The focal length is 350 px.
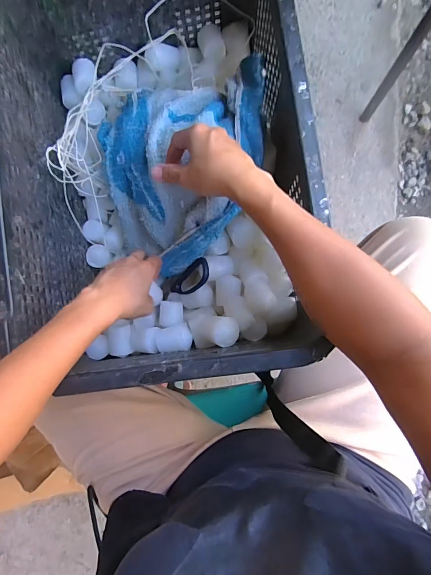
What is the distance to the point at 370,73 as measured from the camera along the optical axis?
3.338 feet

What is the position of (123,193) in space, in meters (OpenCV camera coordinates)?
(-0.144, -0.142, 0.544)

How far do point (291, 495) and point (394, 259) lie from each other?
35.7cm

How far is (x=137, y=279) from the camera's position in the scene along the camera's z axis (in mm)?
428

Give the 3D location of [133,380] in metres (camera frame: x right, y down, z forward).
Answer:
(-0.085, 0.097, 0.352)

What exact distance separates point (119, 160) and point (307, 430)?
1.449 feet

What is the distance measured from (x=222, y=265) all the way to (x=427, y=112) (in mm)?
846

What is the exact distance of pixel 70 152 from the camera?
1.777 feet

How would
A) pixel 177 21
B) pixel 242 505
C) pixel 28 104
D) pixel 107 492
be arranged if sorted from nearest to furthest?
1. pixel 242 505
2. pixel 107 492
3. pixel 28 104
4. pixel 177 21

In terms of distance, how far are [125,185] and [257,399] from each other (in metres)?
0.38

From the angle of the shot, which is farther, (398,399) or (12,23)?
(12,23)

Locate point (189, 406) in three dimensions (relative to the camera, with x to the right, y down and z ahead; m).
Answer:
(-0.042, 0.184, 0.523)

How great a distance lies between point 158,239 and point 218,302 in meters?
0.13

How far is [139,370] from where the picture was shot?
0.35 m

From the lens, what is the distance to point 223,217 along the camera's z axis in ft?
1.53

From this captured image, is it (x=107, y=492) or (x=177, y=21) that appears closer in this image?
(x=107, y=492)

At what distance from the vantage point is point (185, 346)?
0.49m

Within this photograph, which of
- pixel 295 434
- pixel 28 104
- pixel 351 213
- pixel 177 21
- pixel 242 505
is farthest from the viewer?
pixel 351 213

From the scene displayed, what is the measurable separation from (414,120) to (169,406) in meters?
0.99

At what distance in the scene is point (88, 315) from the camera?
361 mm

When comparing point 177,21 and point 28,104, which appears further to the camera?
point 177,21

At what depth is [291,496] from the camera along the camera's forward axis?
0.24m

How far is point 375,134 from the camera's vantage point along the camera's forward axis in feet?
3.24
